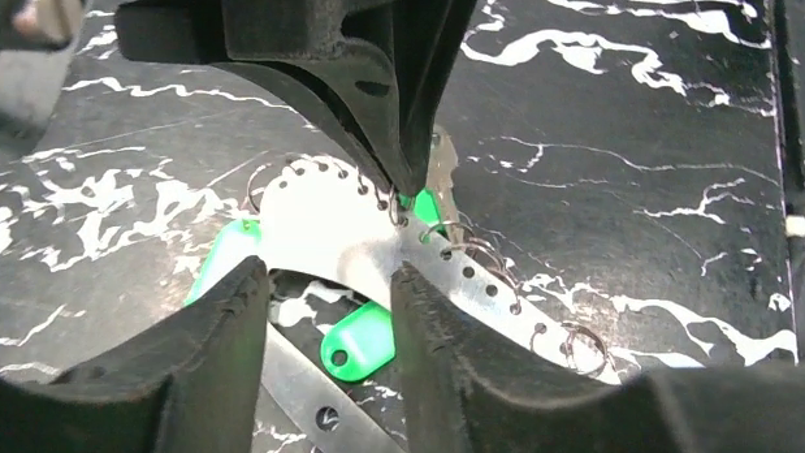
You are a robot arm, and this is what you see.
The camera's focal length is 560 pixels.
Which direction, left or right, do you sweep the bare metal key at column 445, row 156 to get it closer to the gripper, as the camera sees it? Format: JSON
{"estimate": "left"}
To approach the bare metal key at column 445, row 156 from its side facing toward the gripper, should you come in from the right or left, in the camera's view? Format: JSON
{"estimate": "left"}
